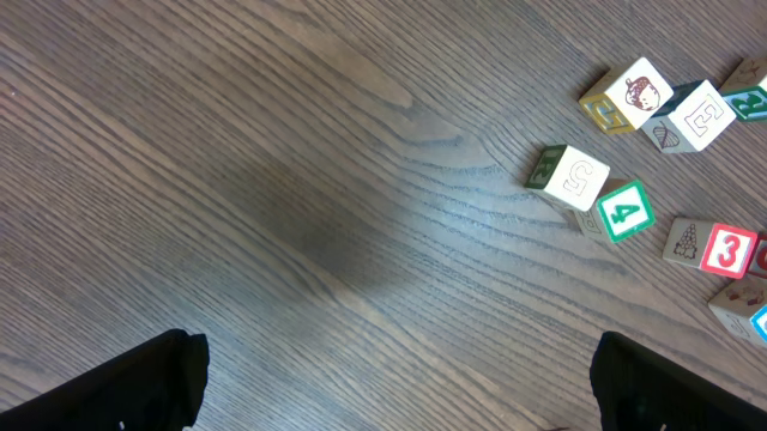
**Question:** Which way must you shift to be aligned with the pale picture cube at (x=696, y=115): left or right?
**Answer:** Right, no doubt.

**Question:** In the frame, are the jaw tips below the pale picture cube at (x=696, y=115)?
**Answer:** Yes.

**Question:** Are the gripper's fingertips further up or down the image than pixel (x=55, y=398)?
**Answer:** The gripper's fingertips are further up in the image.

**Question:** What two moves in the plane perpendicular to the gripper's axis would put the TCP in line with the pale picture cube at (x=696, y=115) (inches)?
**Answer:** You'd move 7 in to the right and 1 in up.

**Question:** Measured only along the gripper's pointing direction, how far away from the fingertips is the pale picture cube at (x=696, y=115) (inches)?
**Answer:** Around 6 in to go.

